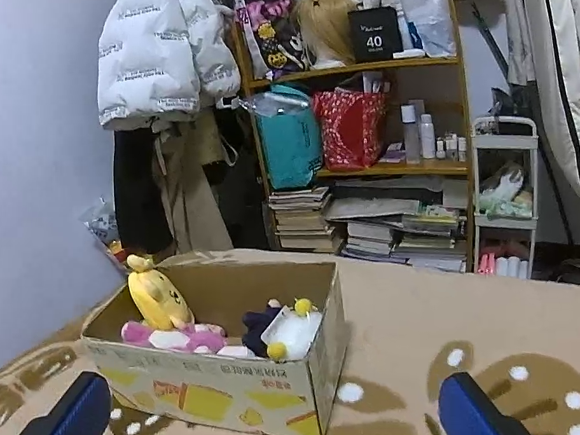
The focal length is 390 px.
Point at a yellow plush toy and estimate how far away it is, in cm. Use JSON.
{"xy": [165, 310], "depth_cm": 41.7}
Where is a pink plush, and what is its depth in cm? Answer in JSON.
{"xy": [204, 338], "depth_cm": 40.9}
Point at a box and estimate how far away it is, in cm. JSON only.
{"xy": [246, 395], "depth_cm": 32.7}
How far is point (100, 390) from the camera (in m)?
0.098
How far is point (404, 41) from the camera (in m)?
0.978
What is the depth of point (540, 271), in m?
1.145
